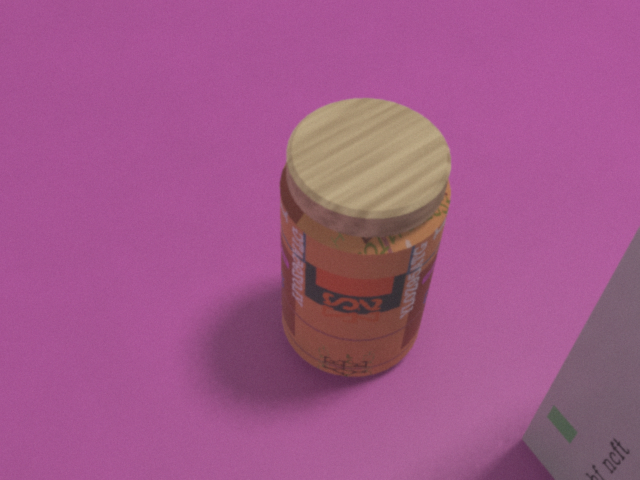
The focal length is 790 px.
Query: Which is at less depth: the jar seen at column 360, row 232 or the spot at pixel column 171, row 394?
Result: In the depth comparison of the jar seen at column 360, row 232 and the spot at pixel column 171, row 394, the closer one is the jar seen at column 360, row 232.
Query: Range to the spot at pixel column 595, row 4 in centimeters?
Result: The picture puts the spot at pixel column 595, row 4 at a depth of 56.9 cm.
Query: Not the pixel distance, the real one: how far is the jar seen at column 360, row 232 from the spot at pixel column 339, row 274 in centimeters?
Result: The segment joining the jar seen at column 360, row 232 and the spot at pixel column 339, row 274 has a length of 2.6 cm.
